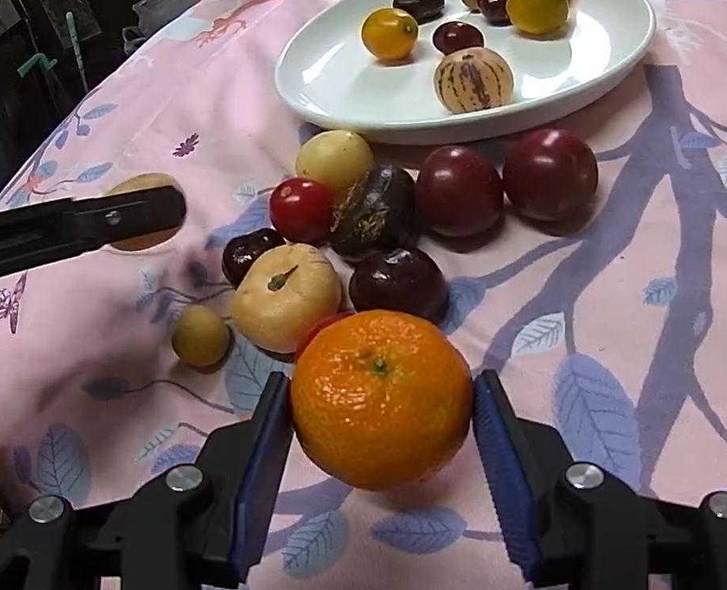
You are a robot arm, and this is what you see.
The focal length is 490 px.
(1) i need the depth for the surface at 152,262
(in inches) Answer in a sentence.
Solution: The camera sees the surface at 152,262 at a depth of 10.8 inches.
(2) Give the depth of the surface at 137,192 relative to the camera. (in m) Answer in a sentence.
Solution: Along the camera's viewing axis, the surface at 137,192 is 0.181 metres out.
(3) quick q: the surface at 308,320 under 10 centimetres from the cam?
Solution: No.
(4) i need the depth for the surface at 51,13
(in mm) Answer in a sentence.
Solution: The surface at 51,13 lies at roughly 1402 millimetres from the camera.
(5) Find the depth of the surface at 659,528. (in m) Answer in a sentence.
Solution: From the viewpoint of this photo, the surface at 659,528 is 0.066 metres away.
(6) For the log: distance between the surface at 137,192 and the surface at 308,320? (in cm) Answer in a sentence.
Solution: The surface at 308,320 lies at a distance from the surface at 137,192 of about 8.7 centimetres.
